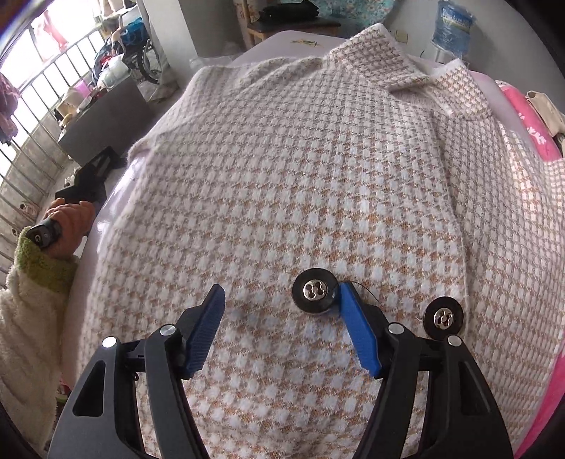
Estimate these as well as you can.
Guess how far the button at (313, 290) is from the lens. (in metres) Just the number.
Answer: 0.119
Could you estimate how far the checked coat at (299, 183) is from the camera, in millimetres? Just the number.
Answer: 155
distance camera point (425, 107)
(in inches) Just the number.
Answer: 7.5
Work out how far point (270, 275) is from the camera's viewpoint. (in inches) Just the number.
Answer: 5.2
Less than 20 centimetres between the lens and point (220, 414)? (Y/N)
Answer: Y
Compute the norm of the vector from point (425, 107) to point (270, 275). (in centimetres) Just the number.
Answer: 26.6
